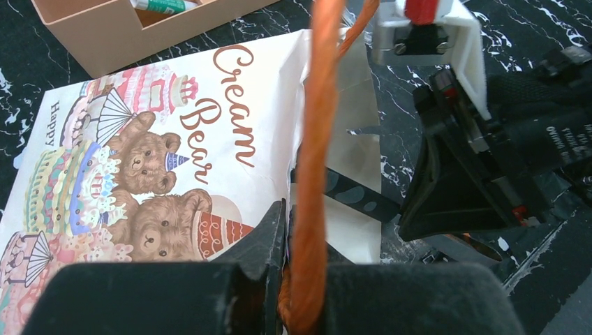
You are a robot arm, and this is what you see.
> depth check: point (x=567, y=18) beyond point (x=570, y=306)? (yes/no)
Yes.
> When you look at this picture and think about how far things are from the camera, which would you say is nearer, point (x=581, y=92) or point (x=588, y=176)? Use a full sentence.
Of point (x=581, y=92) and point (x=588, y=176), the camera is closer to point (x=581, y=92).
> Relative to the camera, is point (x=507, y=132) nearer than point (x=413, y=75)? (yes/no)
Yes.
